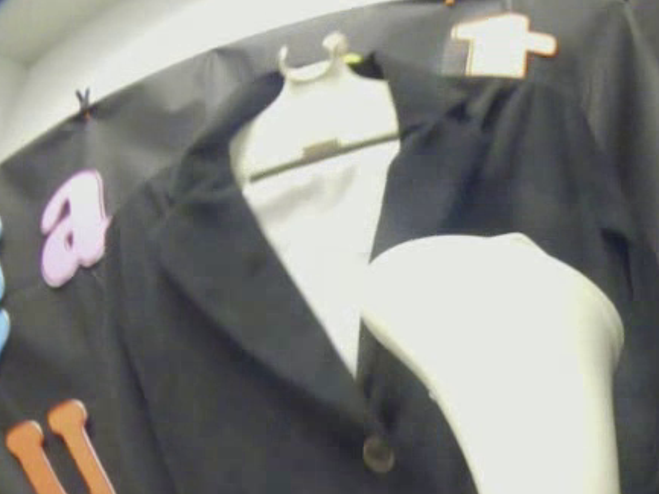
### Relative to the camera, is the black shirt at 254,421 farther off than the spot at pixel 309,149? (yes/no)
no

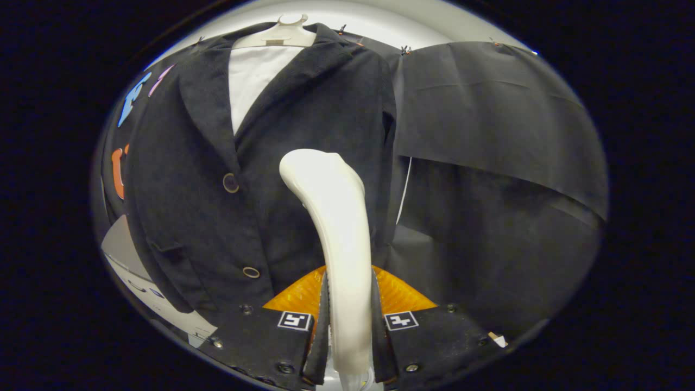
### Relative to the camera, is the spot at pixel 482,117 farther off than the spot at pixel 303,79? (yes/no)
yes

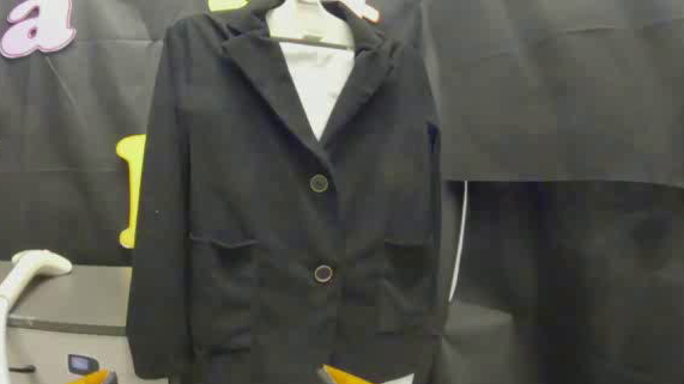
### Relative to the camera, is the spot at pixel 416,13 farther off than the spot at pixel 271,269? (yes/no)
yes

